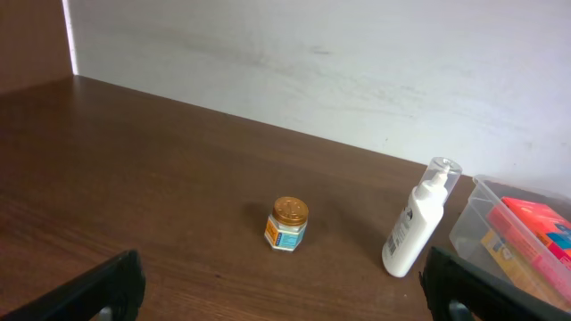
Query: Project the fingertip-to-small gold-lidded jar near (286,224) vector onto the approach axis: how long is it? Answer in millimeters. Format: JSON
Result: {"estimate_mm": 172}
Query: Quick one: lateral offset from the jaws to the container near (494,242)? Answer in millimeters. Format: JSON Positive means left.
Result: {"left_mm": -240}
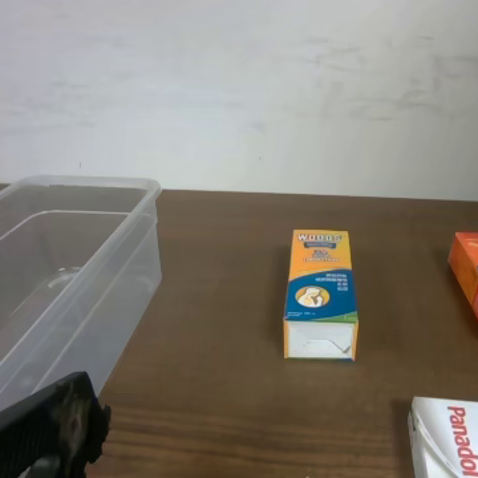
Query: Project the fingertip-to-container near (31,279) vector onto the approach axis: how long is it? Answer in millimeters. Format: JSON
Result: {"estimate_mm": 277}
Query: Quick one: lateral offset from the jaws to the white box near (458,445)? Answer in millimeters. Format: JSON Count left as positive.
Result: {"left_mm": -89}
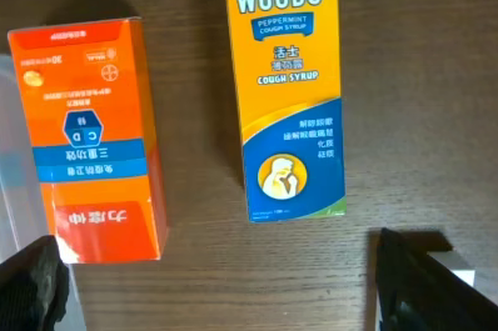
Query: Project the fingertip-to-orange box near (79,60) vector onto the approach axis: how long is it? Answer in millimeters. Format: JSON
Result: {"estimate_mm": 138}
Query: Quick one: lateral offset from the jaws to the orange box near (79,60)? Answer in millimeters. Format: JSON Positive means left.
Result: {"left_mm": 67}
